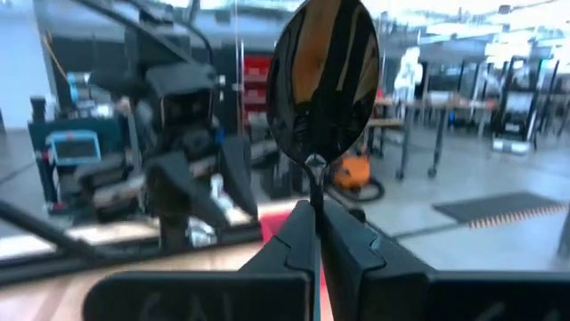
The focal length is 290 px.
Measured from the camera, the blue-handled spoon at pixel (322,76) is 0.10 meters away.
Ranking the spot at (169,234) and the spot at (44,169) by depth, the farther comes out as the spot at (44,169).
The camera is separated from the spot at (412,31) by 4.81 meters.
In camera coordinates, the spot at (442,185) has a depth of 3.29 meters.
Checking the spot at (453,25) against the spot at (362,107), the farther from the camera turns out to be the spot at (453,25).
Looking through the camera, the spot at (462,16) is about 4.67 meters away.
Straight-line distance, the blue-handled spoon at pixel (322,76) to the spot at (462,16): 5.91 meters.
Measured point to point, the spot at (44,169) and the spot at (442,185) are 3.81 meters apart.
